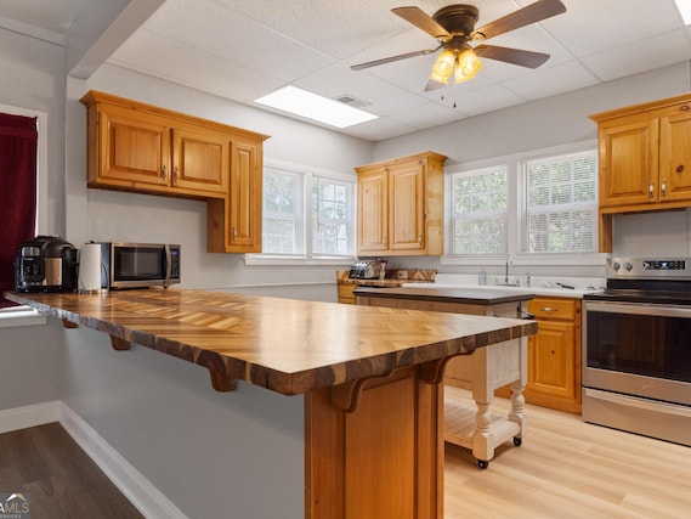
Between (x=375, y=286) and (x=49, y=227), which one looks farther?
(x=375, y=286)

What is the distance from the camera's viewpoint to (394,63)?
11.3 ft

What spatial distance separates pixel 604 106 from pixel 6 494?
4.87 meters

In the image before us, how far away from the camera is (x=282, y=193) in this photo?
4.75 metres

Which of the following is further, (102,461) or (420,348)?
(102,461)

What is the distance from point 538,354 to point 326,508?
2.81 metres

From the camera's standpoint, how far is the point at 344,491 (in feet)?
3.86

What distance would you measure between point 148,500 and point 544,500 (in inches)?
71.9

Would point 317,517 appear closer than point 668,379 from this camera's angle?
Yes

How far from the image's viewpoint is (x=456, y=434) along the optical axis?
2626 millimetres

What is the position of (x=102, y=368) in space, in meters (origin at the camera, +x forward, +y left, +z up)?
(2.48, 1.37, -0.61)

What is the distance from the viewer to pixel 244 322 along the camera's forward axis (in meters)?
1.37

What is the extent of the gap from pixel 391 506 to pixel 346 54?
301 cm

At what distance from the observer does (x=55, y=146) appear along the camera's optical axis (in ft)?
10.4

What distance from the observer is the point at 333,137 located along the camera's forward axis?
5190 mm

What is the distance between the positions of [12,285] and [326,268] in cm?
296

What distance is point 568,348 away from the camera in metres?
3.32

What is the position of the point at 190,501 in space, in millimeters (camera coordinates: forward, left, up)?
(1690, 595, -924)

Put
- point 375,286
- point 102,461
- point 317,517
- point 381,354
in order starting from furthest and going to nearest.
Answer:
1. point 375,286
2. point 102,461
3. point 317,517
4. point 381,354

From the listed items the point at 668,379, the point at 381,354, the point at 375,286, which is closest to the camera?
the point at 381,354

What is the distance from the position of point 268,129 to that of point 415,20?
8.11 feet

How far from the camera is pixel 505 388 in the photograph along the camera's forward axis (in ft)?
11.9

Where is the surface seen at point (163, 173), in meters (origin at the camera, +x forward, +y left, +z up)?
(3.38, 1.39, 0.66)
